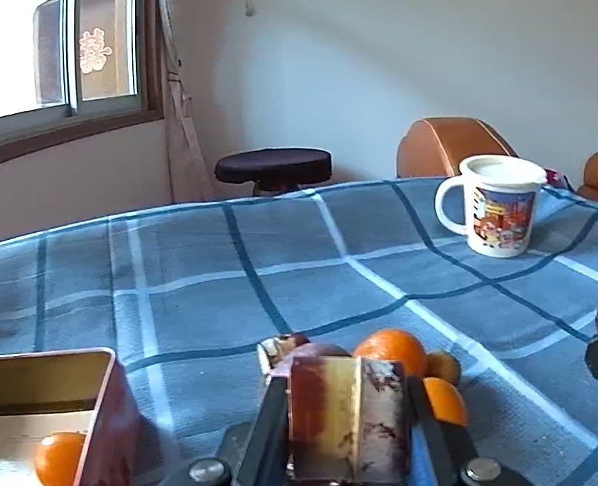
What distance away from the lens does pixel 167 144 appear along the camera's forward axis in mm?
2350

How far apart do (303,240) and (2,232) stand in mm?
1232

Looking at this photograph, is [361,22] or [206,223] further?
[361,22]

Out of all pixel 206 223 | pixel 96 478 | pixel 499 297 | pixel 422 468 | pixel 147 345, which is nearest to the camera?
pixel 422 468

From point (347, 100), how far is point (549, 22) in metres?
1.348

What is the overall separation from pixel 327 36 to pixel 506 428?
2.466 metres

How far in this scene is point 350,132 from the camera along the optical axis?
8.134ft

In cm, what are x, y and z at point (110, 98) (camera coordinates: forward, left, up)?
(188.4, 92.9, 71.2)

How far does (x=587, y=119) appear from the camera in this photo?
7.056 feet

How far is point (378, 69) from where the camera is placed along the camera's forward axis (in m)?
2.317

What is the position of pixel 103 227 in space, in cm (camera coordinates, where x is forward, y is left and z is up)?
(41.8, 20.5, 1.9)

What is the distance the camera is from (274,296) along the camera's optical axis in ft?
1.221

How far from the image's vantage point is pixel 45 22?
1.385 m

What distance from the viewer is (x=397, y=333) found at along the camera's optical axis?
0.799 ft

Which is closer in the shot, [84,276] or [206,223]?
[84,276]

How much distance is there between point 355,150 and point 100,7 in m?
1.669

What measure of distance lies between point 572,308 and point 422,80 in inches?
88.80

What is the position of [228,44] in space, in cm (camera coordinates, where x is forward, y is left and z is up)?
(238.8, 44.3, 120.0)

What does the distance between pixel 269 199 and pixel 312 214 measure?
0.167 ft

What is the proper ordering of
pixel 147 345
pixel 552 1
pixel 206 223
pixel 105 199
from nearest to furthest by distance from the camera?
pixel 147 345 < pixel 206 223 < pixel 105 199 < pixel 552 1

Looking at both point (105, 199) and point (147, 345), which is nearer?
point (147, 345)

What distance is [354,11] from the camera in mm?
2214

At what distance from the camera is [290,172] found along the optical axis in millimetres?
2066
